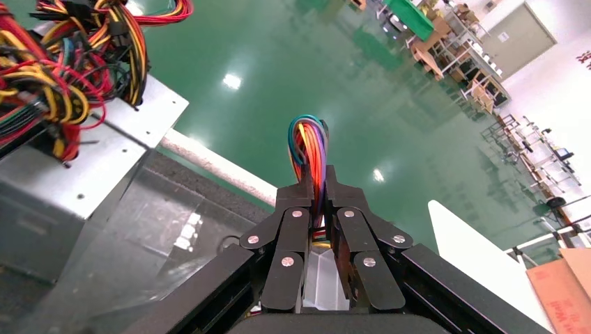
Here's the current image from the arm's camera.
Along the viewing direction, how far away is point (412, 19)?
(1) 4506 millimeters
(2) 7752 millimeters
(1) 4506 millimeters
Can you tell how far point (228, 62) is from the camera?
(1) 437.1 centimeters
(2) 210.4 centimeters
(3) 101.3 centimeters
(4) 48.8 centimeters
(2) 210.4 centimeters
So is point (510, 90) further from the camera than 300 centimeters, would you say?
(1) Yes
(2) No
(1) Yes
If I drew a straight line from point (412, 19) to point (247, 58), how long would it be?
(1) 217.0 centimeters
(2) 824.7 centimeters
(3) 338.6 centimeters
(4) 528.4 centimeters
(3) 338.6 centimeters
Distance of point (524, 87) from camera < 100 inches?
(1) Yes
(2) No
(2) No
